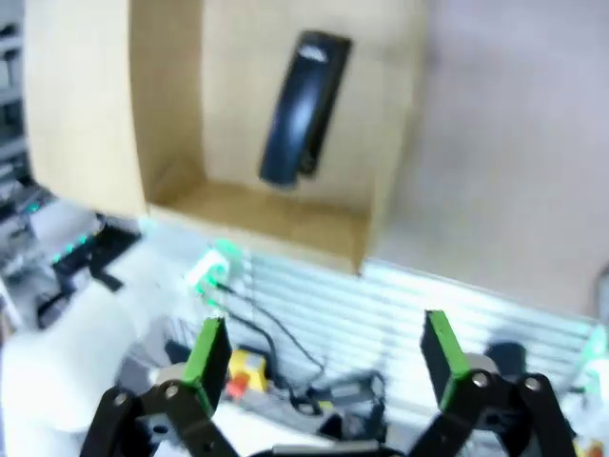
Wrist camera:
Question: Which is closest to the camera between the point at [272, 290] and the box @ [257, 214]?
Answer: box @ [257, 214]

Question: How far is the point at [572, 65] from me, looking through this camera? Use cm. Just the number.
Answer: 16.5

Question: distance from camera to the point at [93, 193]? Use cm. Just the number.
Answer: 27.0

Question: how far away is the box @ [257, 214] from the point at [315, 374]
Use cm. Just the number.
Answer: 48.5

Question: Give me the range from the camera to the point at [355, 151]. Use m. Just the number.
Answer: 0.263

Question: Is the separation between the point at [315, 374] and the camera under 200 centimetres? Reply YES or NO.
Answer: YES

